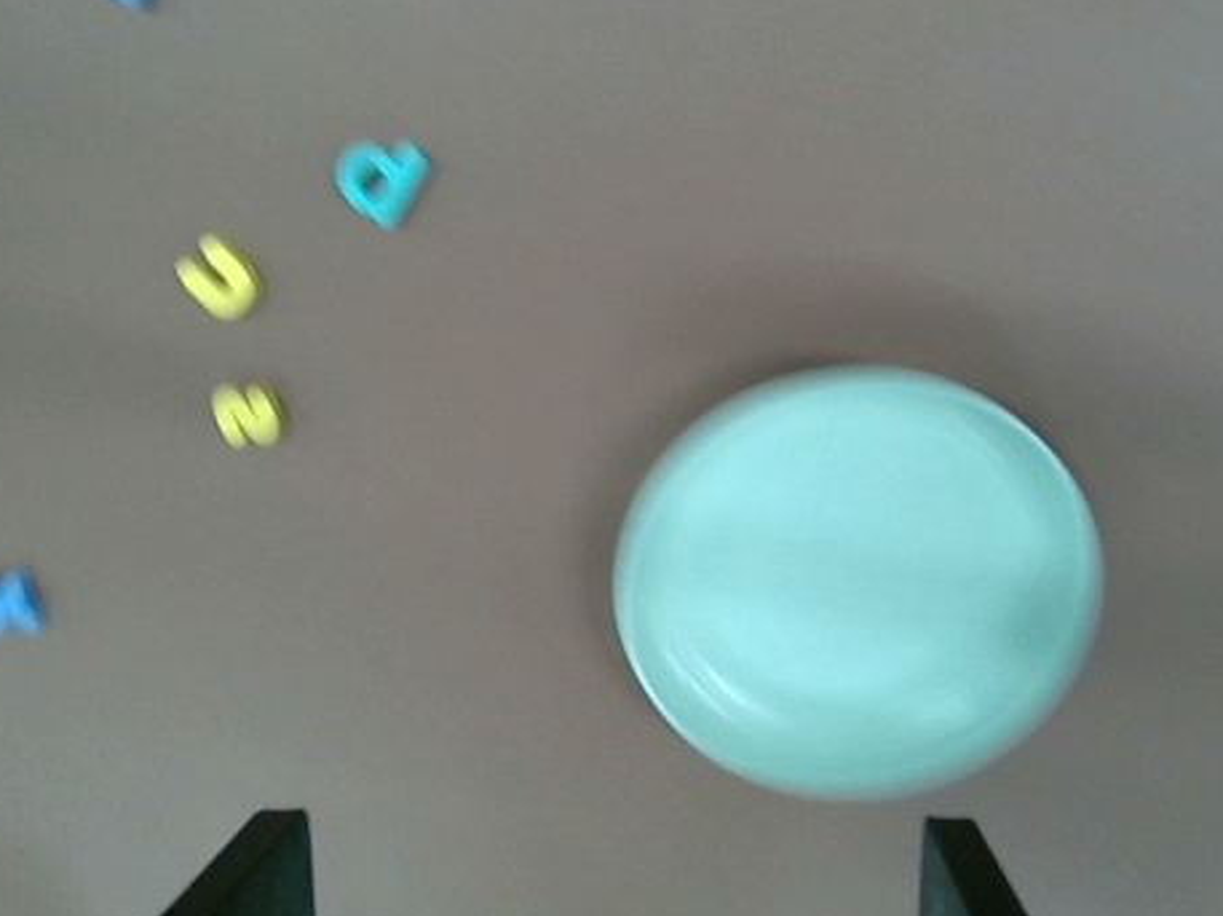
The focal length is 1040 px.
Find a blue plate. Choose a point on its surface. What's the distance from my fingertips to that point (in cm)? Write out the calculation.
Where the fingertips would meet: pixel (626, 839), depth ≈ 16.4 cm
Blue plate: pixel (863, 566), depth ≈ 44.8 cm
Ahead = object depth - fingertip depth = 44.8 - 16.4 = 28.4 cm
Right of the fingertips ≈ 8.4 cm
Down from the fingertips ≈ -1.5 cm
Total distance = √(ahead² + right² + down²) = √(28.4² + 8.4² + (-1.5)²) = 29.7 cm
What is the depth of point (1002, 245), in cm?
40.2
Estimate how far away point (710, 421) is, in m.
0.41
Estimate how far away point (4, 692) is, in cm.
48.6
